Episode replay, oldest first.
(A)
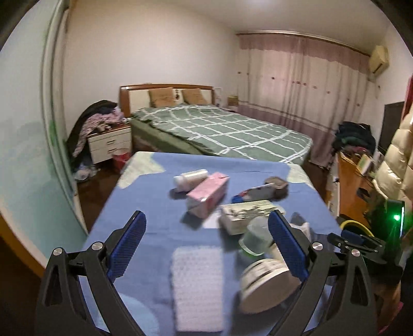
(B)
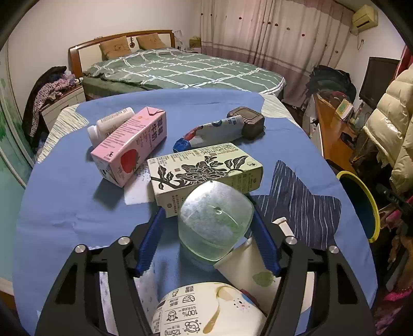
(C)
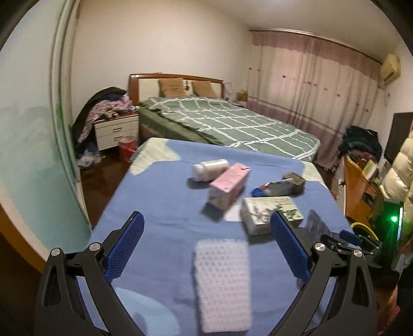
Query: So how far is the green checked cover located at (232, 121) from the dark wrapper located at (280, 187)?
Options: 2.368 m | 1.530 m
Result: 1.530 m
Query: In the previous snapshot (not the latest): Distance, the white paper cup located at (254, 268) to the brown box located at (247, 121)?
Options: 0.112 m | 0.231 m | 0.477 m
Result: 0.231 m
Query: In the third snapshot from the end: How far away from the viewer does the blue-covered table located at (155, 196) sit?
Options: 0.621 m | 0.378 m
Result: 0.378 m
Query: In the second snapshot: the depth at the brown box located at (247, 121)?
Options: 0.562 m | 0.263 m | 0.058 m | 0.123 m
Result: 0.263 m
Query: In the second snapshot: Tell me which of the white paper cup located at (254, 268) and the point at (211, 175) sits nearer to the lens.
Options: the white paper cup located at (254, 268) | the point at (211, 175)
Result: the white paper cup located at (254, 268)
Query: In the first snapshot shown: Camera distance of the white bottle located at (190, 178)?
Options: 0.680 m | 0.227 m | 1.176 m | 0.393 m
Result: 0.393 m
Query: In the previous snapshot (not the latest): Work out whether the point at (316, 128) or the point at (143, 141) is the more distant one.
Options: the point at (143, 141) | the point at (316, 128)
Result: the point at (316, 128)
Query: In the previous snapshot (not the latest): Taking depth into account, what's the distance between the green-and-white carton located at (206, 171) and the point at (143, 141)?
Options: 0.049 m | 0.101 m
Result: 0.101 m
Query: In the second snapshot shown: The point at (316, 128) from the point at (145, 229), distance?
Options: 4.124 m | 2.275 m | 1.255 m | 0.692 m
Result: 1.255 m
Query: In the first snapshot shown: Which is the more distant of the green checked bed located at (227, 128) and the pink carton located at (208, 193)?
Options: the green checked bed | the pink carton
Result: the green checked bed
